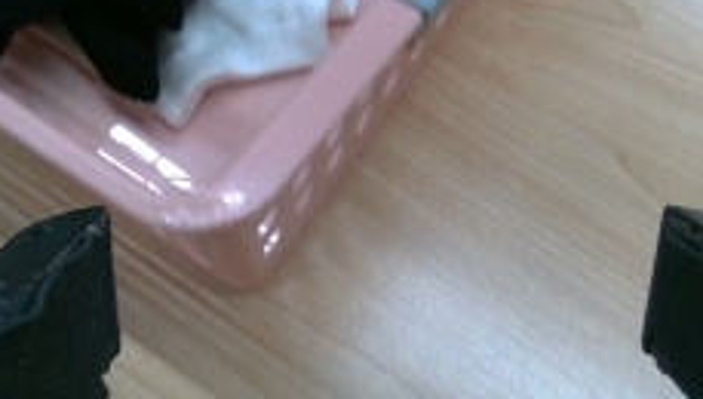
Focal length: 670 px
Prompt: Point to the white cloth.
Response: (268, 4)

